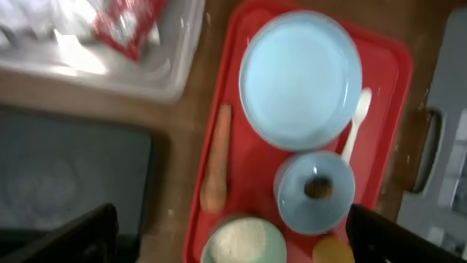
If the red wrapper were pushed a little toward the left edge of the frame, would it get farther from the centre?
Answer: yes
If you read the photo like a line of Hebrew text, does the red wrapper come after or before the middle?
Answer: after
